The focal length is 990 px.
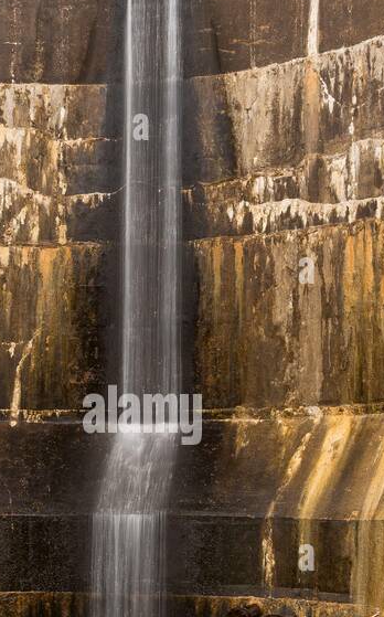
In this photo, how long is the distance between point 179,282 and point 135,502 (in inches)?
123

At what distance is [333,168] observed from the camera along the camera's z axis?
13012mm

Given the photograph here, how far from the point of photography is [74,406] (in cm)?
1343

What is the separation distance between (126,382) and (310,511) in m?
3.45

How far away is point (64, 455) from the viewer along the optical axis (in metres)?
12.9

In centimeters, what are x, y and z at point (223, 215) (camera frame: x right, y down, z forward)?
(41, -122, 1379)

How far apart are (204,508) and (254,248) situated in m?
3.53

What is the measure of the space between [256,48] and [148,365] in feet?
14.8

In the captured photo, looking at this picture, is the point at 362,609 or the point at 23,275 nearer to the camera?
the point at 362,609

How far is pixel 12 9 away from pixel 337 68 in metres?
4.64

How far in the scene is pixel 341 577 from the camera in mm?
10852

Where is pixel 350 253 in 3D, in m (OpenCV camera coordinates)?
(1.95, -0.65, 12.61)

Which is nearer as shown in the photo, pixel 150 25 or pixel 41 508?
pixel 41 508

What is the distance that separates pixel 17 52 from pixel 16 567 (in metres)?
7.17

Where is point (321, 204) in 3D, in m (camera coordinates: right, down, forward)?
(1.63, -1.27, 13.01)

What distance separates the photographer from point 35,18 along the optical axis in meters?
14.6

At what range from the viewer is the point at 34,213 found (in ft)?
45.8

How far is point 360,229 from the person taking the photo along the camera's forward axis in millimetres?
12576

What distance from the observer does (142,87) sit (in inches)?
568

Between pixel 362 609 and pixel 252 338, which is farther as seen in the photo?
pixel 252 338

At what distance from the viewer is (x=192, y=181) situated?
554 inches
